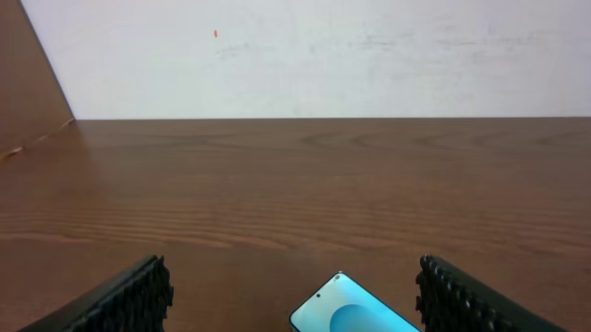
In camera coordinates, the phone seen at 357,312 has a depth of 24.7 cm.
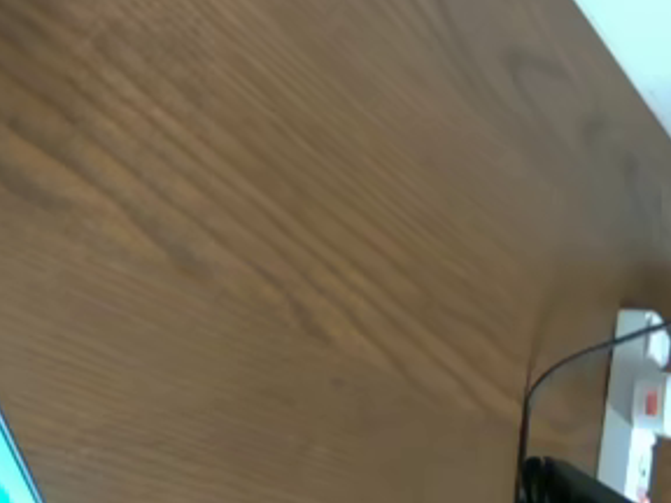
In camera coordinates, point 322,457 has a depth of 40.0 cm.
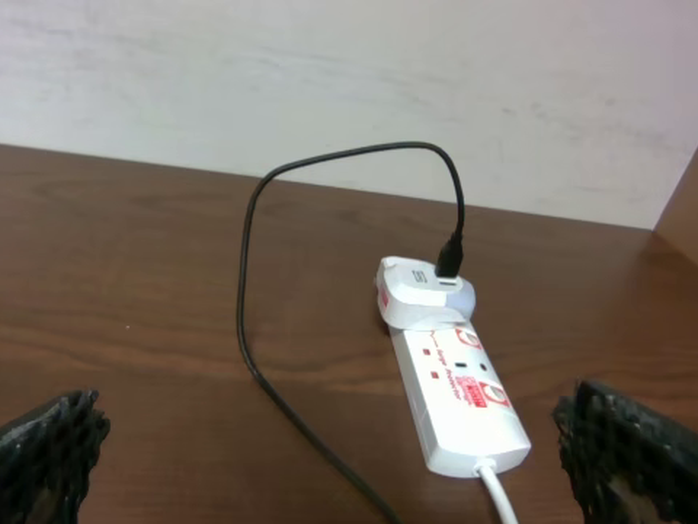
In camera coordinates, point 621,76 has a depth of 59.3 cm.
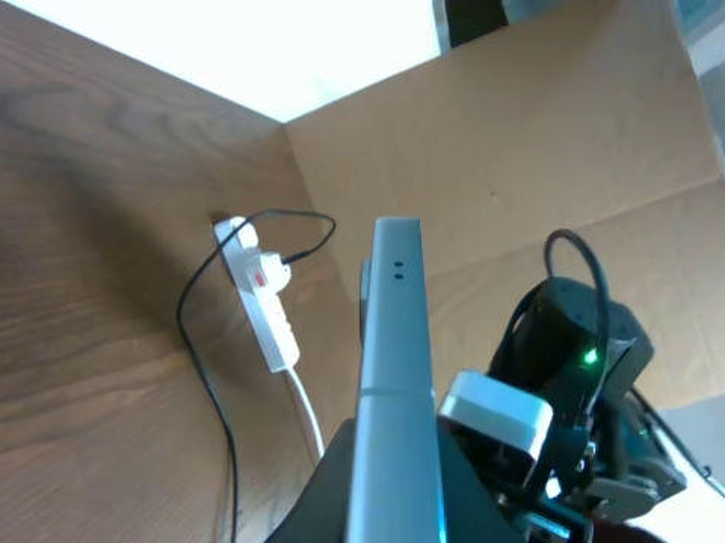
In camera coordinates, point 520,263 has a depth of 98.6 cm.
